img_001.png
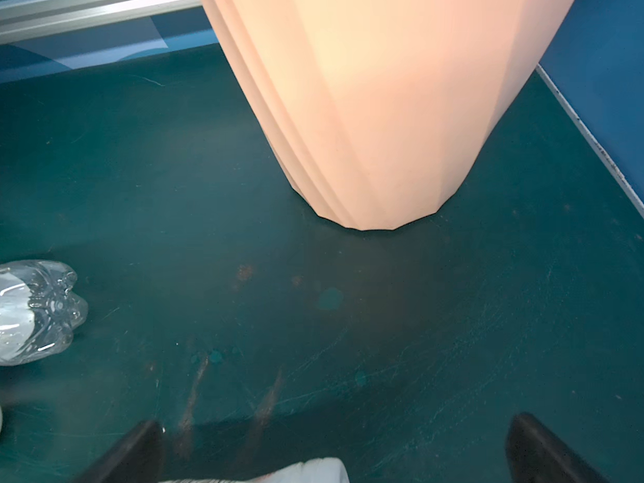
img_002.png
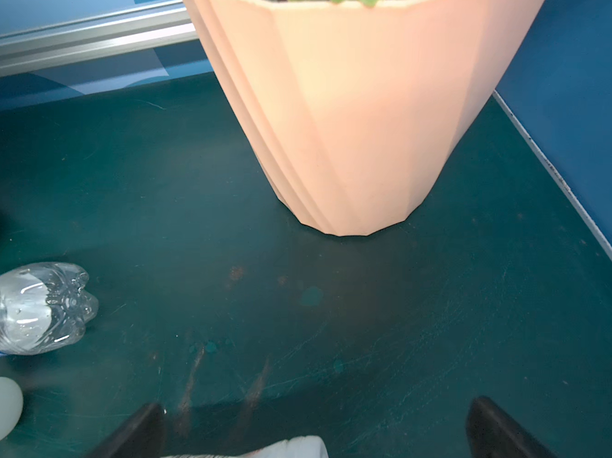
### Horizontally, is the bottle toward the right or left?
left

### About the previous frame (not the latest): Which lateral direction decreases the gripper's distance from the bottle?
left

